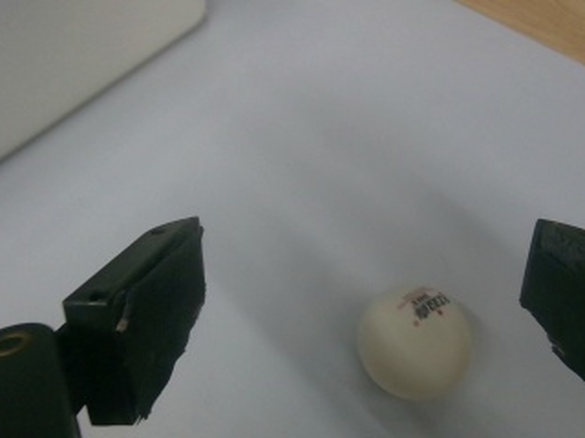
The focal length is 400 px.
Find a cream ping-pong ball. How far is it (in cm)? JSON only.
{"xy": [414, 325], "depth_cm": 12.8}
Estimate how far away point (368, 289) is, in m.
0.17
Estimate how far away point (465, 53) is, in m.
0.23
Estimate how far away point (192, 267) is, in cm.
8.3
